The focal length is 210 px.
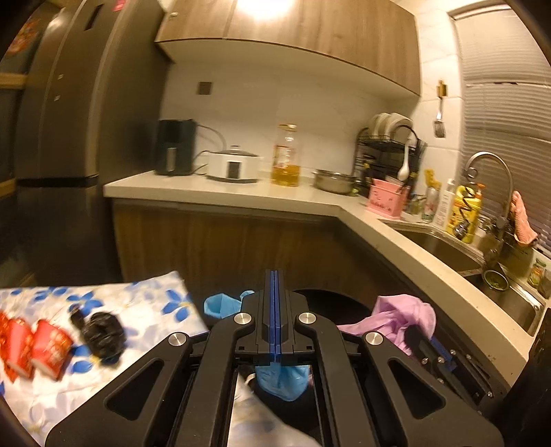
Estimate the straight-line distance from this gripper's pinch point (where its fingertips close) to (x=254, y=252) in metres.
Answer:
0.743

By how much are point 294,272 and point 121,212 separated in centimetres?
80.3

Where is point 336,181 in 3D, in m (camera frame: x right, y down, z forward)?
(0.350, -0.246, 1.137)

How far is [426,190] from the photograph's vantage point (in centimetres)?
87.1

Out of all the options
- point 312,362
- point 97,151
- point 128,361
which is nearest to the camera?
point 312,362

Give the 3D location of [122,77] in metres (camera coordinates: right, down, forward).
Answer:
(-0.639, -0.624, 0.555)

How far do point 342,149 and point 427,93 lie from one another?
2.375 feet

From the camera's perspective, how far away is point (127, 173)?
2.778 feet

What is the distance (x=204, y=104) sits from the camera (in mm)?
1108

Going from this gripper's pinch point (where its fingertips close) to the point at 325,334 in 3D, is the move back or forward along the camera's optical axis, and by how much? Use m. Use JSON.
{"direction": "back", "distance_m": 0.062}

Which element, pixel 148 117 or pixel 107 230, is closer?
pixel 107 230

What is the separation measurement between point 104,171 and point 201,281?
644 millimetres

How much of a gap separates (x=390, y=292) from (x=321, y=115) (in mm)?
1163

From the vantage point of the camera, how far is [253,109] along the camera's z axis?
116.7 cm

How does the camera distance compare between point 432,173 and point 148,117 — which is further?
point 148,117

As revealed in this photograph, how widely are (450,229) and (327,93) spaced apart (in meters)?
1.098

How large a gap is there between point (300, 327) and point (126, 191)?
0.868 m

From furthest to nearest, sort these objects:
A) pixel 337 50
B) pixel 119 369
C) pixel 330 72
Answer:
pixel 330 72
pixel 337 50
pixel 119 369

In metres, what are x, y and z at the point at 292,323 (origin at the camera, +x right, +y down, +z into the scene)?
(0.007, 0.040, 0.080)

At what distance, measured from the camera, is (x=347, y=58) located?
801mm

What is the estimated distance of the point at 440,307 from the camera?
293 mm

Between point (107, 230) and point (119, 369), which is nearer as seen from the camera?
point (119, 369)

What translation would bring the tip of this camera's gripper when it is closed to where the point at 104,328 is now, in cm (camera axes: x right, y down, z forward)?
(-27.0, 13.0, 9.6)

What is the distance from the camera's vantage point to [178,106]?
3.548 ft

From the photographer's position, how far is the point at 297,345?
0.069 m

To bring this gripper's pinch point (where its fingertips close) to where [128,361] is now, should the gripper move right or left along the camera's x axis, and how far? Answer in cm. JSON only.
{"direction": "left", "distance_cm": 23.1}

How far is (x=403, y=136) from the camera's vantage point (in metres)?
0.963
